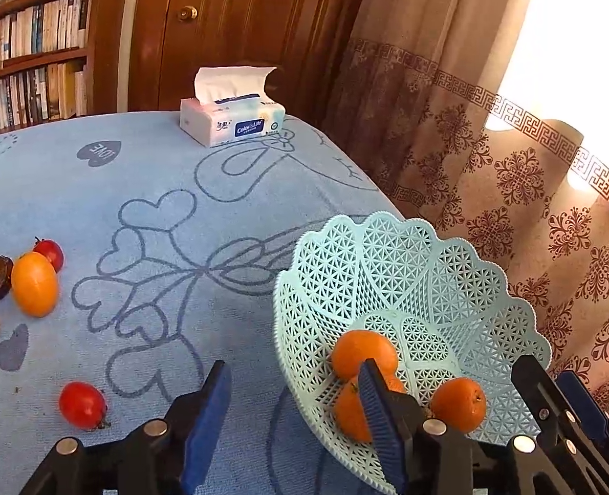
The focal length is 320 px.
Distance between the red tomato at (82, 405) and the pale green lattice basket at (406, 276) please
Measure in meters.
0.253 m
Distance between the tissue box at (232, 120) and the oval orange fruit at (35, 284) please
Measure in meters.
0.311 m
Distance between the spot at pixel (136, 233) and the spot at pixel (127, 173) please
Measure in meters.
0.107 m
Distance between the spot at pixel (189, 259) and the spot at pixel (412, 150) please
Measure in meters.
0.843 m
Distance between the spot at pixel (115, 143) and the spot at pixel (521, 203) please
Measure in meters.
0.787 m
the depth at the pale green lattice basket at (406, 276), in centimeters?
26.0 cm
